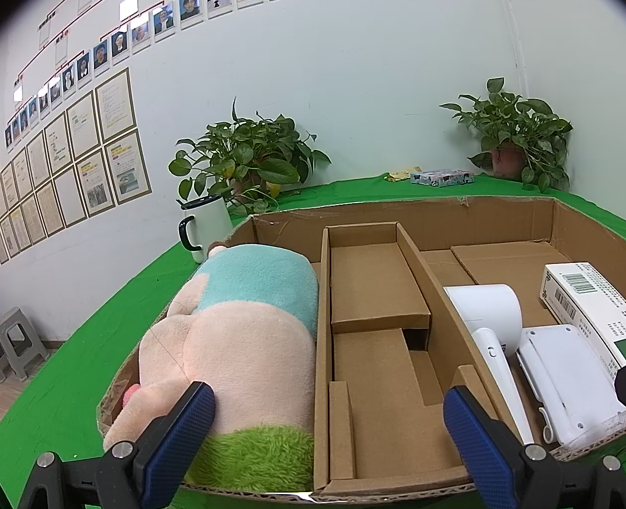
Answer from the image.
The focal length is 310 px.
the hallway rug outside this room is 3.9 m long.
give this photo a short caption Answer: plush toy and white items in a cardboard box
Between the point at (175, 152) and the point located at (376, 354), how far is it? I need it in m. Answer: 1.357 metres
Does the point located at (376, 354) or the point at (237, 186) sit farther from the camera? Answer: the point at (237, 186)
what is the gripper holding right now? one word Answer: nothing
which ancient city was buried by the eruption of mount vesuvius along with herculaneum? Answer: pompeii was buried along with herculaneum in 79 ad.
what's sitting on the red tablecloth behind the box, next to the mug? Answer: a leafy plant, but the cloth is green
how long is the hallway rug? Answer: 3.9 m
